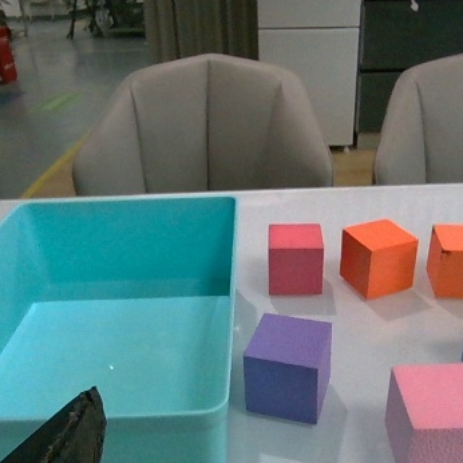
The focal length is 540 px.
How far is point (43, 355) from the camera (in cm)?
50.9
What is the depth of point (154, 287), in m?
0.60
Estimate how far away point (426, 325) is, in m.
0.54
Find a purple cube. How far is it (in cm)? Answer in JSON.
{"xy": [287, 356], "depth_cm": 40.1}
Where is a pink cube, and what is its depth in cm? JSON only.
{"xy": [443, 423], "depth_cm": 34.2}
